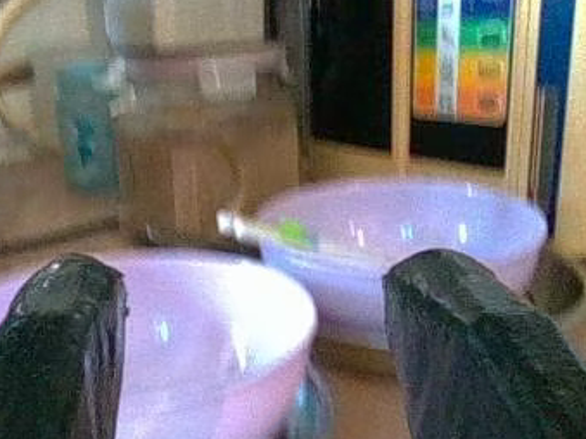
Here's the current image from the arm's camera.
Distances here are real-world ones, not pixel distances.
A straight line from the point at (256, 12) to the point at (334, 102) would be 9.4 cm long.
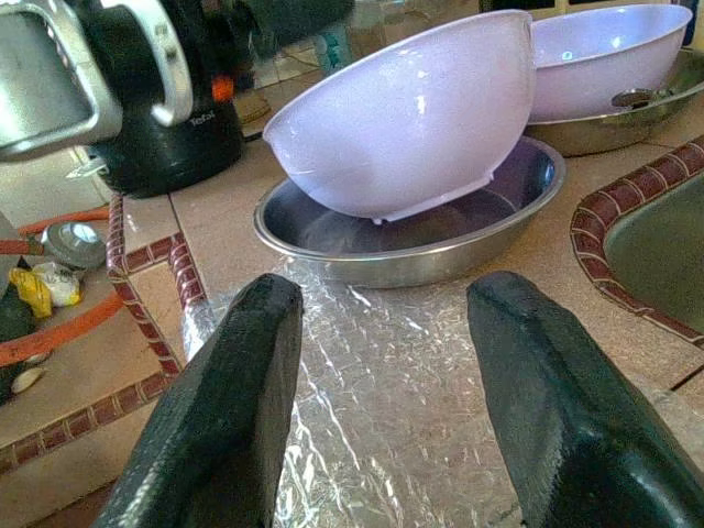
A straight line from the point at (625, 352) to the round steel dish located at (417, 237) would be 11.5 cm long.
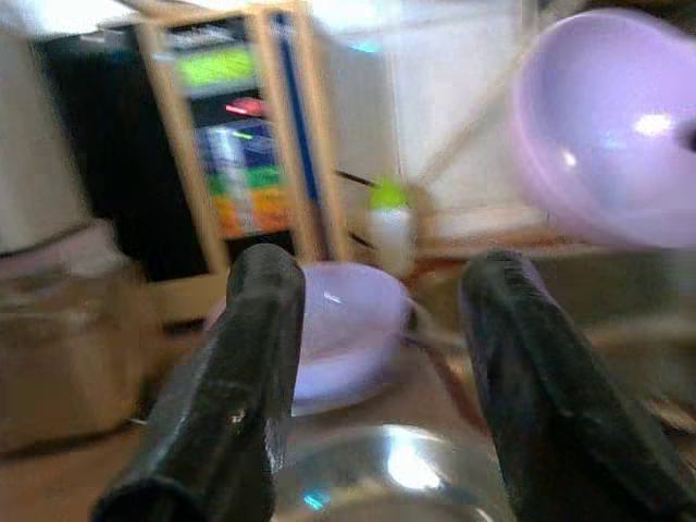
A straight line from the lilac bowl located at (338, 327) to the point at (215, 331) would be 28.4 cm long.
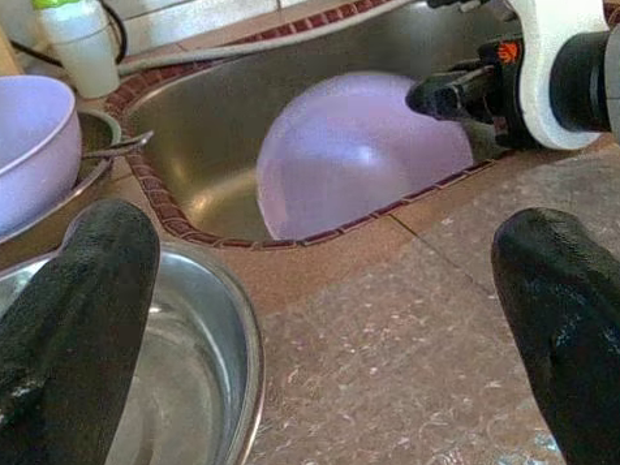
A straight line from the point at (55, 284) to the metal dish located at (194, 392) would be 12.8 cm long.
